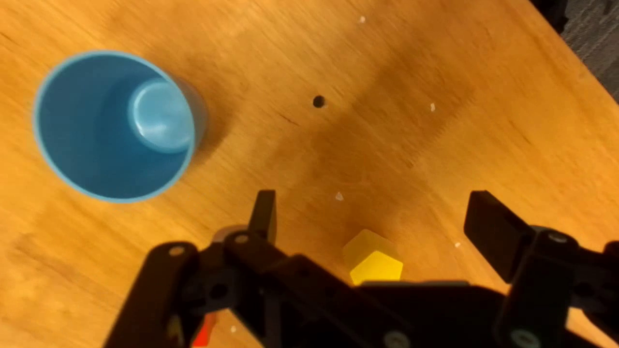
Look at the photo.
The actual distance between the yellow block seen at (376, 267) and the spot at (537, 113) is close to 17.8 cm.
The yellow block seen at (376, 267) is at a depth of 26.9 cm.
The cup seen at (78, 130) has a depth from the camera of 21.0 cm.
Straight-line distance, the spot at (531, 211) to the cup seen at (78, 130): 34.5 cm.
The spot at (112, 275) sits 29.6 cm from the camera.
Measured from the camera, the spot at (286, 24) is 25.7 cm away.
